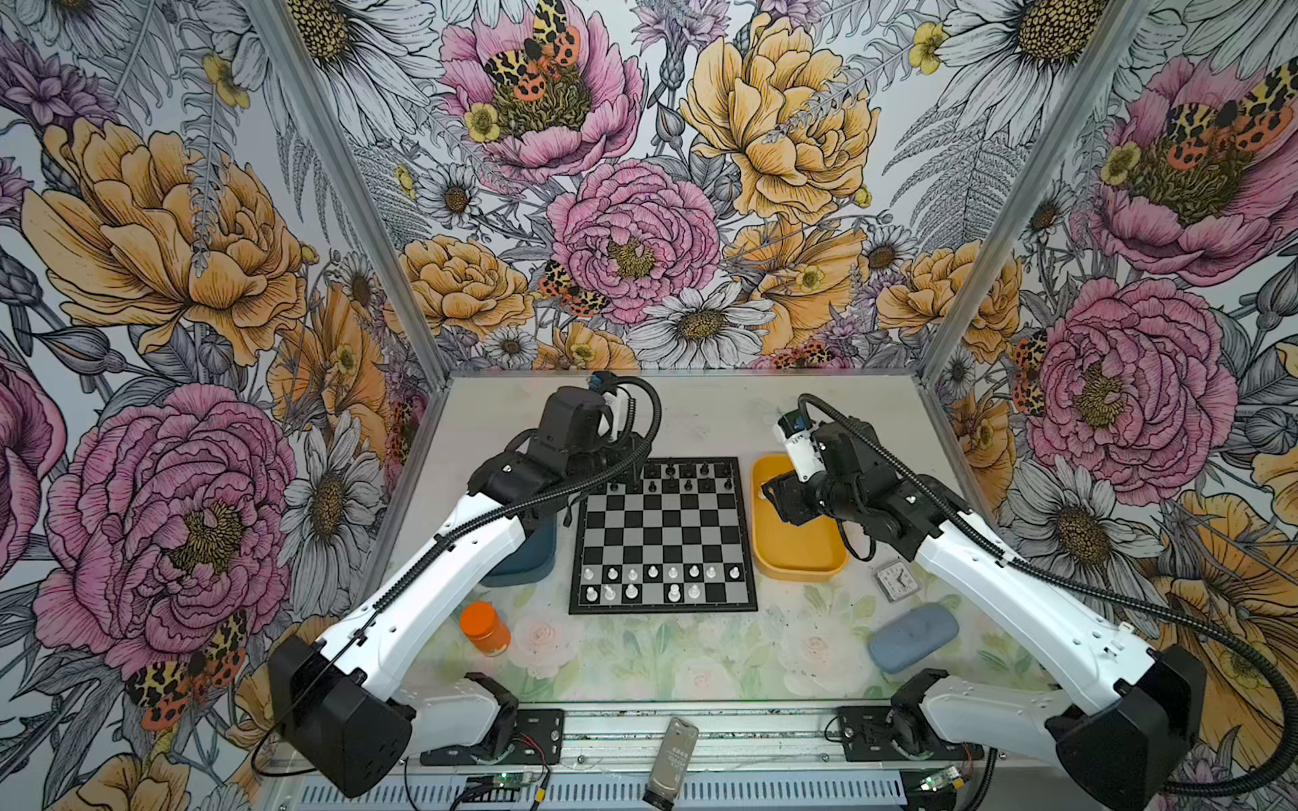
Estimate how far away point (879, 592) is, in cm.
89.3
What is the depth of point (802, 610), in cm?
86.8
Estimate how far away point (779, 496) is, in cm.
70.6
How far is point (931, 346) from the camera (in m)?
1.224
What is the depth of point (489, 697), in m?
0.651
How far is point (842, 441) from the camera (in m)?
0.587
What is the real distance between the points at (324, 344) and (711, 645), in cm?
81.5
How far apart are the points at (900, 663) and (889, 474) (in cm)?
39.8
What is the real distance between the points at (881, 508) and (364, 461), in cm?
90.4
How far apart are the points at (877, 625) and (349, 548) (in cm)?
93.3
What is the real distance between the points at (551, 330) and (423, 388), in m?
0.336
